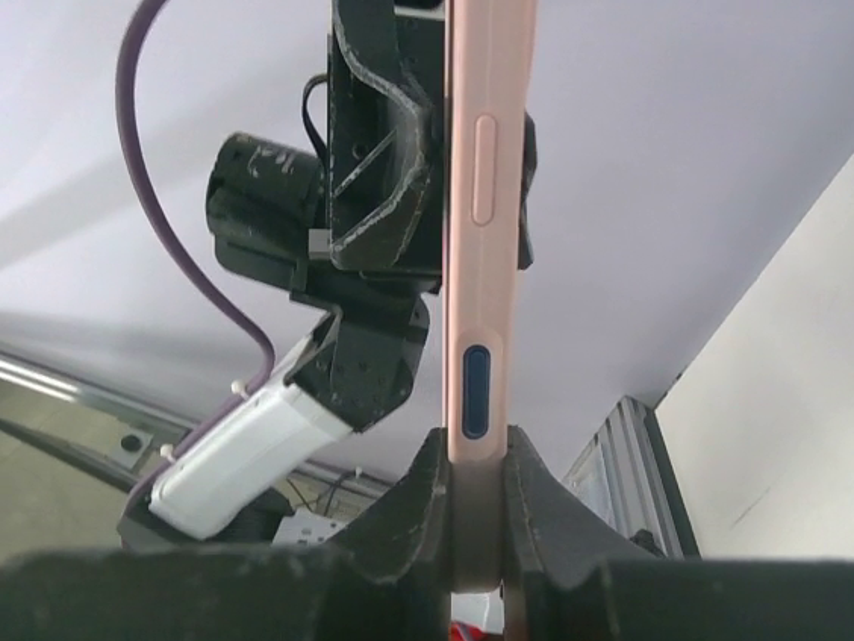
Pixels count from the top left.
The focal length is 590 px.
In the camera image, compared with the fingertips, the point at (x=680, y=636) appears lower.
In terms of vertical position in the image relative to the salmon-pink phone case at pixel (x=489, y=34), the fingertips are further down.
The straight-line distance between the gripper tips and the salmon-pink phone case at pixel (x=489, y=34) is 4 in.
